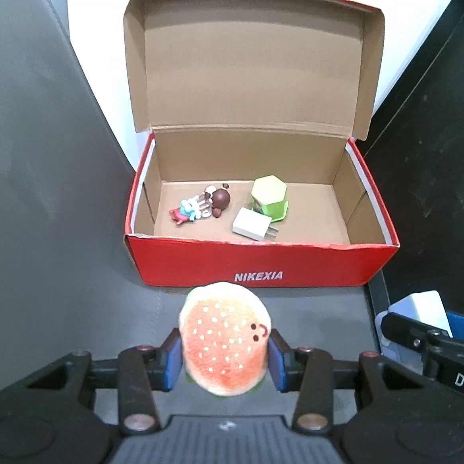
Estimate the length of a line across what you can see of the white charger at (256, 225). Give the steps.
Physical size ≈ 6.6 cm
Edges: (235, 218), (276, 233)
Size in the image = √((276 − 235)² + (233 − 218)²) = 44 px
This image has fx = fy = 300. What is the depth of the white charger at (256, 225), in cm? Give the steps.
Distance from the camera = focal length × physical size / size in the image = 300 × 6.6 / 44 = 45.0 cm
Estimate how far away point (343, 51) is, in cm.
32.2
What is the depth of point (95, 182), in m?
0.324
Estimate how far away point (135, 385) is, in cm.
7.7
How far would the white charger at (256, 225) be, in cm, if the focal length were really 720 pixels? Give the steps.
Distance from the camera = focal length × physical size / size in the image = 720 × 6.6 / 44 = 108.0 cm
